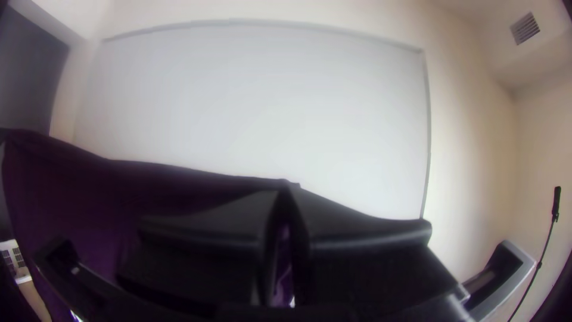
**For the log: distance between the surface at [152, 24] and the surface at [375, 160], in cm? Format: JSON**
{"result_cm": 117}

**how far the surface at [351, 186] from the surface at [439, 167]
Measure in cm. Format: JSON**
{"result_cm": 45}

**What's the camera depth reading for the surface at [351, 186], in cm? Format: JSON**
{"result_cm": 70}

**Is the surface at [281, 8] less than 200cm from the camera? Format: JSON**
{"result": true}

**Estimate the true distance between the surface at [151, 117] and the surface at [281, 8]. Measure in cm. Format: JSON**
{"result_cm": 71}

